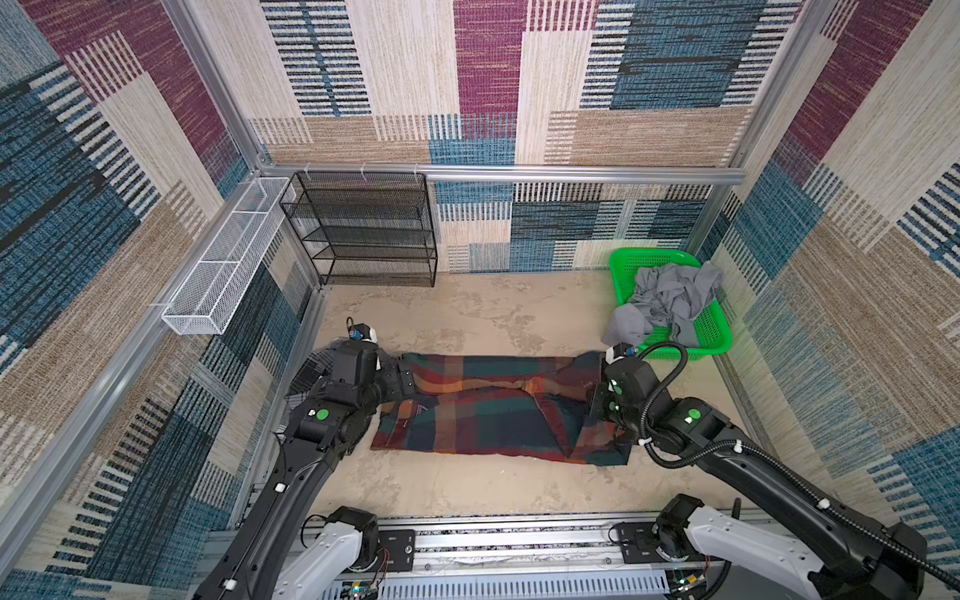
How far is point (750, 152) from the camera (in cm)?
93.3
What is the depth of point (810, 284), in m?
0.772
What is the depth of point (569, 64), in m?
0.797
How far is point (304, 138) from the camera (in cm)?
91.0
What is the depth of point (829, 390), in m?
0.736
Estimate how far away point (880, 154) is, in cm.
62.9
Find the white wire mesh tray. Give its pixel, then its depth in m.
(208, 300), 0.717 m
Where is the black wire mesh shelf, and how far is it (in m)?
(359, 228), 1.130 m
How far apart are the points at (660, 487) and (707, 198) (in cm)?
78.2
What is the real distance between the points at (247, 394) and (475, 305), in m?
0.630
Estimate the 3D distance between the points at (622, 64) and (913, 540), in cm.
87.5
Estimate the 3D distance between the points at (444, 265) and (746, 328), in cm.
86.8
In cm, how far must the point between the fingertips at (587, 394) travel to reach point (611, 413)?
12.6
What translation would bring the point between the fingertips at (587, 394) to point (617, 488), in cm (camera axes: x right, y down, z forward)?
7.5, 21.4, 3.6
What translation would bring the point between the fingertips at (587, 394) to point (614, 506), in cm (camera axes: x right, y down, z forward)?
6.0, 24.1, 1.5
